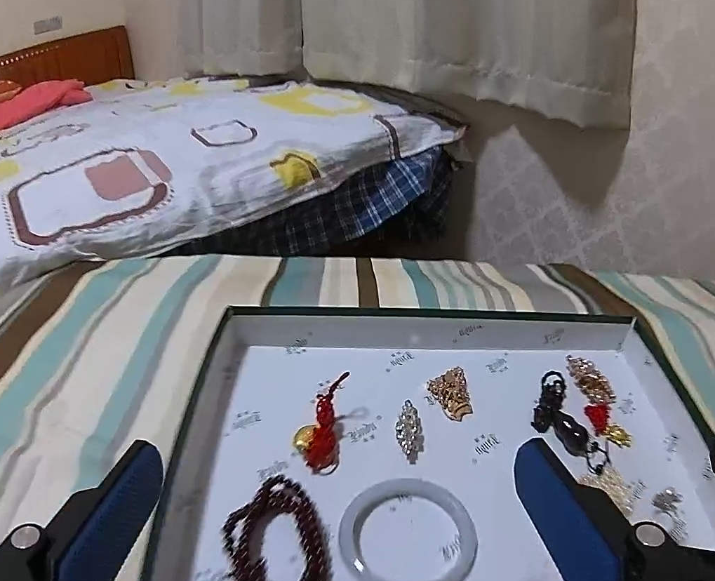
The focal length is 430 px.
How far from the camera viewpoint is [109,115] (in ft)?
3.33

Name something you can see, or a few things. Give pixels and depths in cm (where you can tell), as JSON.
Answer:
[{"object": "gold brooch", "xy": [451, 393], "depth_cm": 28.1}, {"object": "white bangle", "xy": [408, 537]}, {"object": "silver brooch", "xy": [410, 425], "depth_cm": 25.8}, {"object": "patterned quilt", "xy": [94, 180], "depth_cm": 56.5}, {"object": "dark red bead bracelet", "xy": [278, 549]}, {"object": "shallow white-lined box", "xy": [430, 328], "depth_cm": 31.3}]

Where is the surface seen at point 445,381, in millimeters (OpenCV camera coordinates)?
(62, 62, 291)

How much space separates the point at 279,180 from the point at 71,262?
1.153 ft

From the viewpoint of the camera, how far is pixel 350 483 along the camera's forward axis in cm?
22.4

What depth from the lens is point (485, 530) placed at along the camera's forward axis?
198mm

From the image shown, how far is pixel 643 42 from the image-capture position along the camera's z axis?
58.8 cm

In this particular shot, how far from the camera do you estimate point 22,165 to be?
0.63 m

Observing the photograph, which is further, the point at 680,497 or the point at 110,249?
the point at 110,249

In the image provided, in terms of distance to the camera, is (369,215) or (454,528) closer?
(454,528)

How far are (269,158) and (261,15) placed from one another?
2.283 feet

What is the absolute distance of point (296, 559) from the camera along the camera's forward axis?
0.595ft

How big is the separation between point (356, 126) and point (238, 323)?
24.55 inches

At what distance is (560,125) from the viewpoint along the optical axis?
31.35 inches

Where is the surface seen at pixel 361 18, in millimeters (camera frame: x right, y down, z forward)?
(17, -668, 908)

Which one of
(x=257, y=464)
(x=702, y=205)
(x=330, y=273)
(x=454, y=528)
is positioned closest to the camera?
(x=454, y=528)

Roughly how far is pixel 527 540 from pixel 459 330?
0.531ft

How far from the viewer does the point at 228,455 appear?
9.21 inches
